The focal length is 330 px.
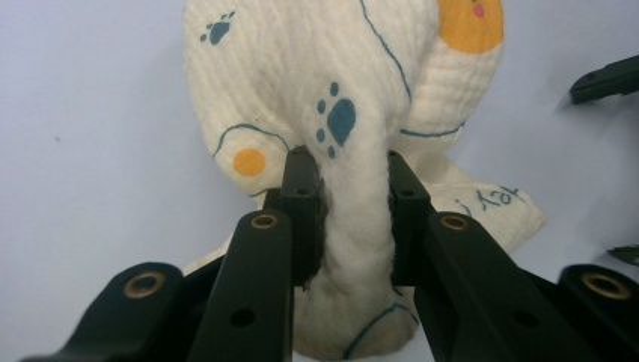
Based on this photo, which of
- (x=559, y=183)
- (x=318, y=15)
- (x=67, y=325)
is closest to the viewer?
(x=318, y=15)

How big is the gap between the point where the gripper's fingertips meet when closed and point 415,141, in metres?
0.03

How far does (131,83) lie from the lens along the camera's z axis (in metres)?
0.20

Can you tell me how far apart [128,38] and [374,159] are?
0.21 metres

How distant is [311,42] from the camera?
87 millimetres

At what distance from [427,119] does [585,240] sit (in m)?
0.15

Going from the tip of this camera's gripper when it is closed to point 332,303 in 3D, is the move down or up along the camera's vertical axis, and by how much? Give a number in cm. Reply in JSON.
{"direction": "down", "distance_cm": 3.1}

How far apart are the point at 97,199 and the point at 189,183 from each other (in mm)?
52

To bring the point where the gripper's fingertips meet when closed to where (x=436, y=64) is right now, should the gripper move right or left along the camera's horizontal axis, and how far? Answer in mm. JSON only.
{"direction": "right", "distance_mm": 27}

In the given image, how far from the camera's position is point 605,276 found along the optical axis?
6.1 cm

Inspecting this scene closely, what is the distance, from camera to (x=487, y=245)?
6.9 centimetres

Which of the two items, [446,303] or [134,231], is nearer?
[446,303]

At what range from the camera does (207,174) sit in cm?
19.1

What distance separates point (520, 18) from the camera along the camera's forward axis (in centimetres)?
22.4

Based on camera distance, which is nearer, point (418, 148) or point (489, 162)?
point (418, 148)

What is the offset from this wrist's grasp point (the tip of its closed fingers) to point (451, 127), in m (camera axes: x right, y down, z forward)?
(0.038, -0.022, 0.008)

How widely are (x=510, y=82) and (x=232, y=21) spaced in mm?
185

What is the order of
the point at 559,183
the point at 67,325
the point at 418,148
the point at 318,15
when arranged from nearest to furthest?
the point at 318,15 → the point at 418,148 → the point at 67,325 → the point at 559,183

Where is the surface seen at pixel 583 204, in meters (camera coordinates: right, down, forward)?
(0.157, 0.014, 0.193)

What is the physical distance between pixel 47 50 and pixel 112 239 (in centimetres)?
13.6

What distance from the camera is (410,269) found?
0.288ft

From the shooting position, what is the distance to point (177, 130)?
7.78 inches

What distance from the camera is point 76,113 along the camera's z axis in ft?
0.65

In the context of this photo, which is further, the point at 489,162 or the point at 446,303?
the point at 489,162

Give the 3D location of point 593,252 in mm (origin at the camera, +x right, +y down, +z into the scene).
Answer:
(157, 41, 186)

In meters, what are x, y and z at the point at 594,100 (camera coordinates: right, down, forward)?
(0.166, -0.049, 0.196)

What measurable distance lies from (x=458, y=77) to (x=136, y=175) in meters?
0.18
